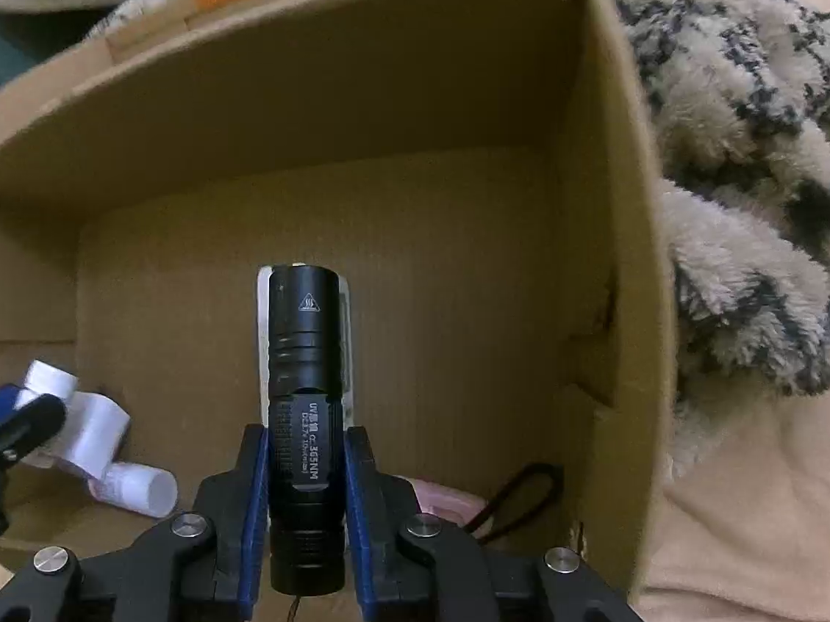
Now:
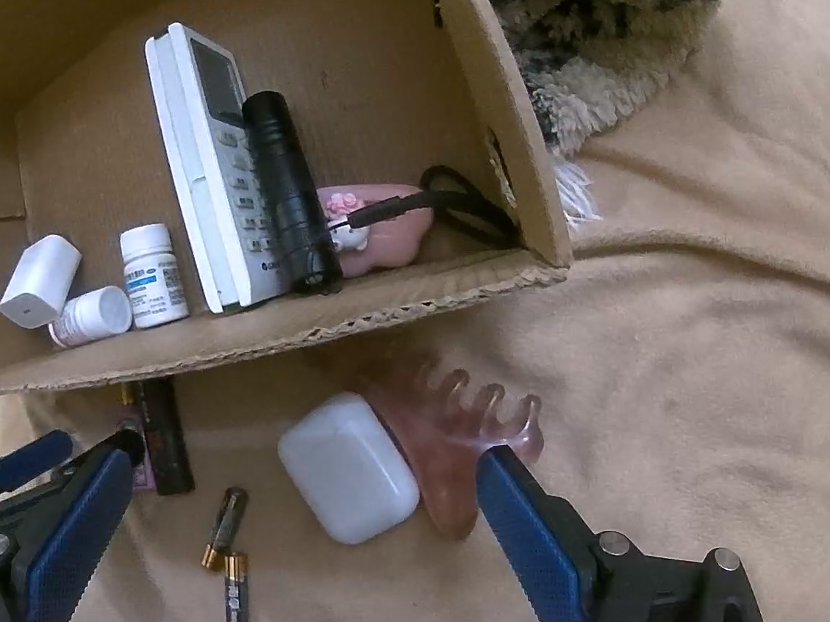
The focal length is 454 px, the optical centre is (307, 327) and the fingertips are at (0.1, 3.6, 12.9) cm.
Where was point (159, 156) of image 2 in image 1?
[241, 363]
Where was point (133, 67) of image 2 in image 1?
[230, 242]
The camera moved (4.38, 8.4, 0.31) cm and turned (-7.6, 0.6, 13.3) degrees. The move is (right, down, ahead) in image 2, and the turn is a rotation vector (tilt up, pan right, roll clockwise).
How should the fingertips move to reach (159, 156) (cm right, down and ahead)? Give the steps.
In image 1: (241, 363)
Lens distortion: too large to triangulate
Depth by eye ≈ 21.3 cm
Right of the camera ≈ -7.6 cm
Down from the camera ≈ -8.8 cm
Offset = (right, down, depth) − fingertips = (-7.6, -8.8, 21.3) − (0.1, 3.6, 12.9) = (-7.7, -12.4, 8.4) cm
Between the fingers? no
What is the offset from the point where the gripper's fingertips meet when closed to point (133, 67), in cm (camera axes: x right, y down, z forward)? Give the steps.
In image 1: (230, 242)
Lens distortion: too large to triangulate
Depth by eye ≈ 20.8 cm
Right of the camera ≈ -9.6 cm
Down from the camera ≈ -14.4 cm
Offset = (right, down, depth) − fingertips = (-9.6, -14.4, 20.8) − (0.1, 3.6, 12.9) = (-9.7, -18.0, 7.9) cm
Between the fingers? no
